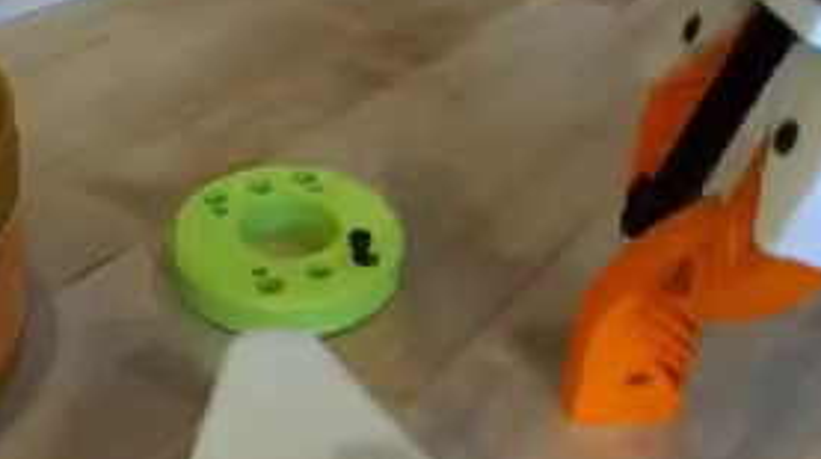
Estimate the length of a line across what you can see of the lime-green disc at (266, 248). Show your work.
Physical span ≈ 8.5 cm
Endpoints: (173, 245), (401, 253)
Span in the image = √((401 − 173)² + (253 − 245)²) = 228 px
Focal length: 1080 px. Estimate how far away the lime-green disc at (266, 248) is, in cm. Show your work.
Distance from the camera = focal length × physical span / span in the image = 1080 × 8.5 / 228 = 40.3 cm
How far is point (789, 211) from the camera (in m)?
0.287
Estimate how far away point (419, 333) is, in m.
0.410
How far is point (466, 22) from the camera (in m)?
0.622
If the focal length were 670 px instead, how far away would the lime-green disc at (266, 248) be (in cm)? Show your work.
Distance from the camera = focal length × physical span / span in the image = 670 × 8.5 / 228 = 25.0 cm
